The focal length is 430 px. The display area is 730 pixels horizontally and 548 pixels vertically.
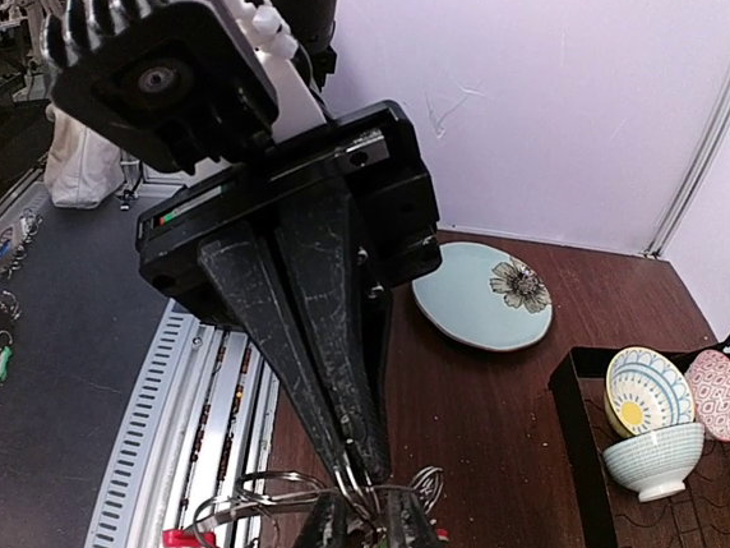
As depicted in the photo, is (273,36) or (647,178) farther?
(647,178)

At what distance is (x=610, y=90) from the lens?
0.581 metres

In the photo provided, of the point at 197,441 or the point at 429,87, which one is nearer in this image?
the point at 197,441

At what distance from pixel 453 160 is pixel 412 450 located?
46.7 centimetres

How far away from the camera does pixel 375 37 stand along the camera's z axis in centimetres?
55.8

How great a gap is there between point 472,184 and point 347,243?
2.114ft

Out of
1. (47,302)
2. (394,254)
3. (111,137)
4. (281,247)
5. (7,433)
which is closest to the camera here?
(111,137)

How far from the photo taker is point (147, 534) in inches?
11.66

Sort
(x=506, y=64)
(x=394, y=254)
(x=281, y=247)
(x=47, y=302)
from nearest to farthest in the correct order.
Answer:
(x=281, y=247) → (x=394, y=254) → (x=47, y=302) → (x=506, y=64)

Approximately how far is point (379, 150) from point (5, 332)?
55.4 centimetres

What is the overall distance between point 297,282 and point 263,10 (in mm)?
69

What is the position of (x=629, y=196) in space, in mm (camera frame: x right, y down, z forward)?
(501, -148, 706)

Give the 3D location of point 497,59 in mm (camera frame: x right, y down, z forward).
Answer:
(197, -318, 570)

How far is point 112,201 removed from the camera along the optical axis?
63.6cm

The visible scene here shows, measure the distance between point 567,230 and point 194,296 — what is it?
76.7 centimetres

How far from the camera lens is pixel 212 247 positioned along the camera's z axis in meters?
0.119

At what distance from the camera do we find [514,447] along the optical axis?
16.13 inches

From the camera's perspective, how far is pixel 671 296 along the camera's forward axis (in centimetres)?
63.2

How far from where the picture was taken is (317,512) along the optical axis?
79 millimetres

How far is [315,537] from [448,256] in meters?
0.557

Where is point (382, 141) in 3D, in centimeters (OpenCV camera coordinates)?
(0.5, -3.9, 12.2)

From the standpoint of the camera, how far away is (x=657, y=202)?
711mm

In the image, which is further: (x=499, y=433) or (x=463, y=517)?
(x=499, y=433)
